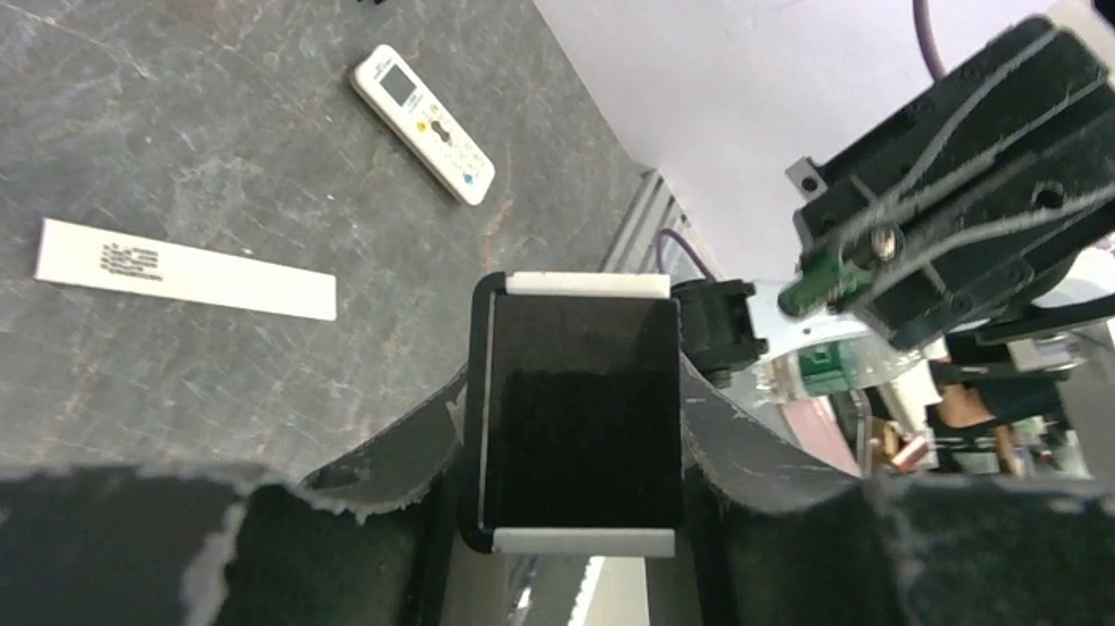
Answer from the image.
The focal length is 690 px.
Prompt: distance camera the remote control @ (388, 85)
In centimeters, please.
Response: Approximately 48.6 centimeters.

Prompt: To pick up the white strip @ (104, 259), how wide is it across? In centimeters, please.
Response: Approximately 2.7 centimeters.

Prompt: Distance of the white strip @ (104, 259) from the lens? In centimeters, please.
Response: Approximately 32.1 centimeters.

Prompt: I'm curious how long the white strip @ (104, 259) is. In centimeters, please.
Response: Approximately 14.7 centimeters.

Prompt: The remote control @ (388, 85), length end to end? In centimeters, please.
Response: Approximately 13.1 centimeters.

